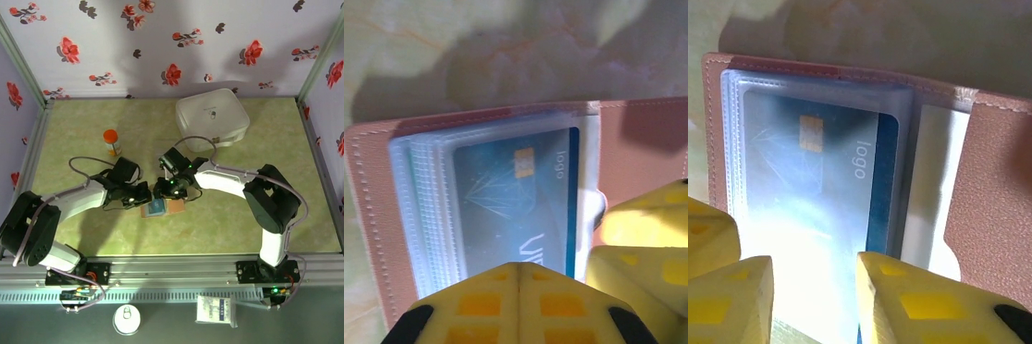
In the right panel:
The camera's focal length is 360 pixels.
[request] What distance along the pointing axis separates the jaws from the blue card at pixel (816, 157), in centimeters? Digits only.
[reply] 2.8
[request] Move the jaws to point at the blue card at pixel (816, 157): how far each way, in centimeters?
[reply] right: 0.1, up: 1.8
